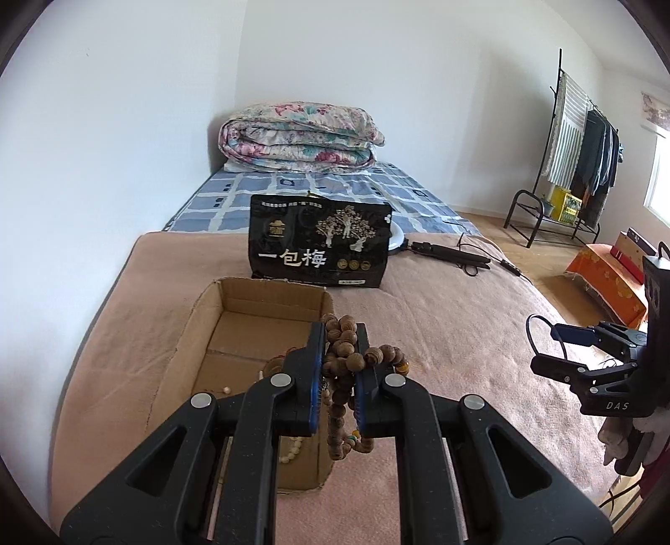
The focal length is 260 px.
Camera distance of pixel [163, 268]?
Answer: About 16.8in.
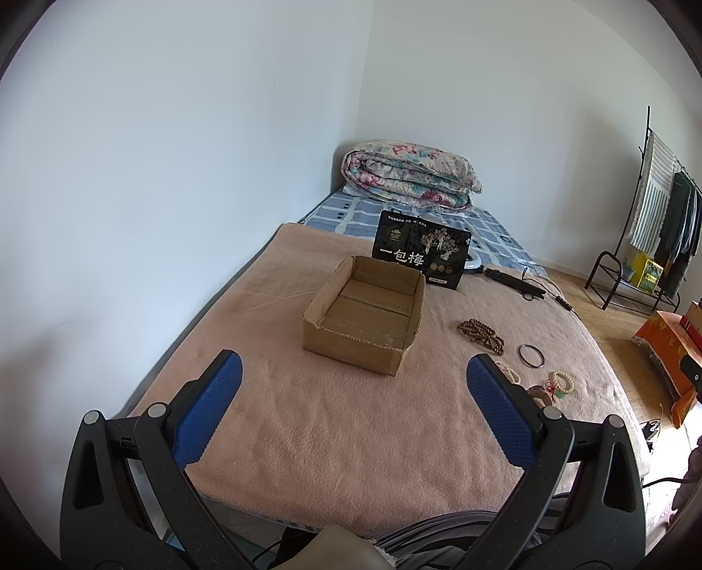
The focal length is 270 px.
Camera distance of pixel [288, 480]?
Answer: About 9.4in.
